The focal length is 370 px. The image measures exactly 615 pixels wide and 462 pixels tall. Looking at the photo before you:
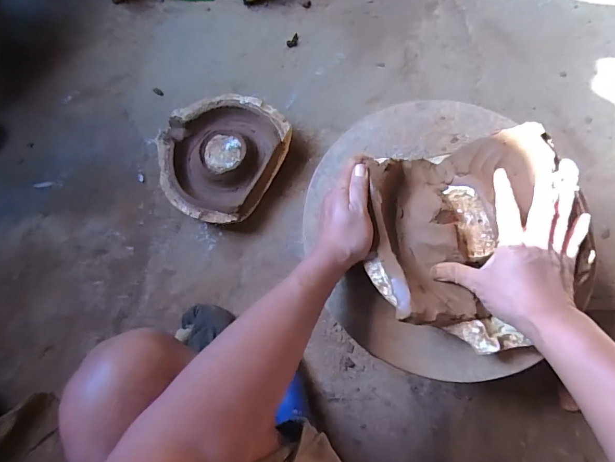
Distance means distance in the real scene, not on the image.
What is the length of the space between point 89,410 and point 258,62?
2.862 feet

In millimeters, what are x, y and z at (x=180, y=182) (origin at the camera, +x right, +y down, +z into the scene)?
(-274, -107, 809)

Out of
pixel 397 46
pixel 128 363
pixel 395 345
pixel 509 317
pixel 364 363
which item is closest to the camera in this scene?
pixel 128 363

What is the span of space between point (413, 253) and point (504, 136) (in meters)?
0.205

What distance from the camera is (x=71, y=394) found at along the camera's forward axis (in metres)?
0.321

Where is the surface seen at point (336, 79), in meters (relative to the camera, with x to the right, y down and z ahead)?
(0.074, -0.385, 0.927)

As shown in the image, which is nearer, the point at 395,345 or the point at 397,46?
the point at 395,345

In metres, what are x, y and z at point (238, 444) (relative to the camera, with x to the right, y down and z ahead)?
(-0.053, 0.164, 0.296)

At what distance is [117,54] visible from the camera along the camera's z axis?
3.065 feet

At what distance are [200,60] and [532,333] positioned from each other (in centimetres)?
94.3

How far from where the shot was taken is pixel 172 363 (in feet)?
1.123

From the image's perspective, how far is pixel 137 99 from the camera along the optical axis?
917mm

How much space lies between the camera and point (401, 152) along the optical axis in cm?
55.7

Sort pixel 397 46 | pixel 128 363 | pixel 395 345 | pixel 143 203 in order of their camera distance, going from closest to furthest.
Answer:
1. pixel 128 363
2. pixel 395 345
3. pixel 143 203
4. pixel 397 46

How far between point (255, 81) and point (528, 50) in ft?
2.325

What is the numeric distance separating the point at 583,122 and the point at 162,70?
3.417 ft

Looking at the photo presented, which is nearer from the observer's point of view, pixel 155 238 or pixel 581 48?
pixel 155 238

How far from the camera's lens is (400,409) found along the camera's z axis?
2.363 feet

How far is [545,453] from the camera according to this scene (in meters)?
0.687

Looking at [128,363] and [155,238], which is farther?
[155,238]

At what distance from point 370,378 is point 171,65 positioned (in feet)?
2.895

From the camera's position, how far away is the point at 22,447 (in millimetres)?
703

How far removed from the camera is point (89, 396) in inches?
12.45
